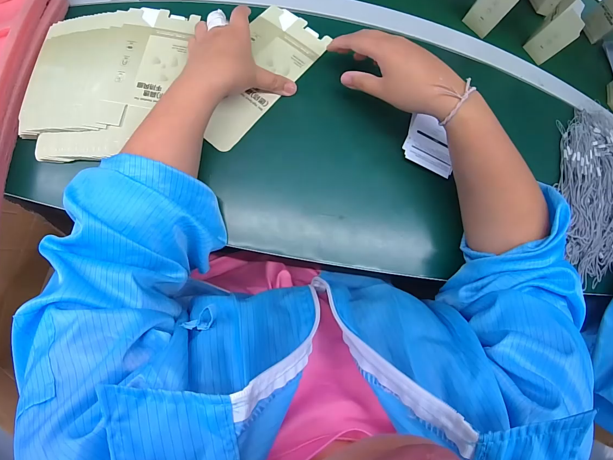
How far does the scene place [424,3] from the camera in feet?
1.277

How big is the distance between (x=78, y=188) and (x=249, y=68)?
0.201 m

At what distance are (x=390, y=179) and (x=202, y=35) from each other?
25.3cm

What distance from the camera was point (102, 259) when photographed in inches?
9.62

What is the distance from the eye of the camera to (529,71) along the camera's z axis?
0.396 m

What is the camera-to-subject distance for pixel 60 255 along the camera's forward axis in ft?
0.752

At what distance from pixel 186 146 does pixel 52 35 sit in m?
0.285

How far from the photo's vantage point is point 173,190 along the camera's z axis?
268mm

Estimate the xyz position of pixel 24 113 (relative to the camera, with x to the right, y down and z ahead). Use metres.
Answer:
(-0.338, -0.136, 0.281)

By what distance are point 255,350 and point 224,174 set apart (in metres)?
0.188

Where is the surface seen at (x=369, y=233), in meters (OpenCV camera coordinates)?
(0.066, 0.004, 0.350)

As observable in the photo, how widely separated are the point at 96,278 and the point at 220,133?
0.197m

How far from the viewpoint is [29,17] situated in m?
0.260

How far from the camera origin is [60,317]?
7.32 inches

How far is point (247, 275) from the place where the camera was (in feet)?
1.431

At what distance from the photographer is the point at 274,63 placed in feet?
1.148

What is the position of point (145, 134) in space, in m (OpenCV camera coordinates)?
(-0.139, -0.083, 0.260)
